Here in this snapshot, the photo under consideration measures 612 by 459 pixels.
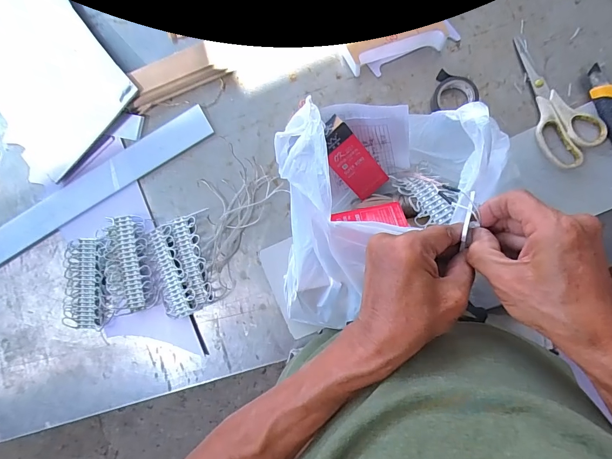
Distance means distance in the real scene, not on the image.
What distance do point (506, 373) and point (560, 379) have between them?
2.03 inches

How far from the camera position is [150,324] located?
1.757 feet

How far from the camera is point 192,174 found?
1.782 ft

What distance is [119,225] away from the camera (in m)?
0.535

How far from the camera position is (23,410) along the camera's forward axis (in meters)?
0.567

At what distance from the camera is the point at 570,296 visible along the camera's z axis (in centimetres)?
23.2

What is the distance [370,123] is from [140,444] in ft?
4.924

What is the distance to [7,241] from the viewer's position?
0.579m

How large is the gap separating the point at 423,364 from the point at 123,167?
50.8 centimetres

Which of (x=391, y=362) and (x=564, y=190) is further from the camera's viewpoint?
(x=564, y=190)

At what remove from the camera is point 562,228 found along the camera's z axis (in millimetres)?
235

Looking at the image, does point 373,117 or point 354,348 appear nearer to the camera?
point 354,348

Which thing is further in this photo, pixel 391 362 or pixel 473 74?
pixel 473 74

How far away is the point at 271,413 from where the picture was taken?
0.287 metres

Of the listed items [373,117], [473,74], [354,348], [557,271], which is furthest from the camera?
[473,74]

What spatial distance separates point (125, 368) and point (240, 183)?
1.105 feet

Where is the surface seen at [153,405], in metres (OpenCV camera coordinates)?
(-0.576, 0.664, 1.333)

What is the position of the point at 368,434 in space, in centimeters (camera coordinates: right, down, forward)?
(4.5, 14.9, 25.7)

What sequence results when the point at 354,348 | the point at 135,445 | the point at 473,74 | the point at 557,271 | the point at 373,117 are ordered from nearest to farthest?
the point at 557,271 → the point at 354,348 → the point at 373,117 → the point at 473,74 → the point at 135,445

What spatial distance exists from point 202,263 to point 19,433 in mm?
404

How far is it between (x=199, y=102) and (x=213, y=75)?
45 mm

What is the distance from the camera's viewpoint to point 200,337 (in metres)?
0.528

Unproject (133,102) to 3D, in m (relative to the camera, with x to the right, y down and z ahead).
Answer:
(-0.261, -0.191, 0.534)
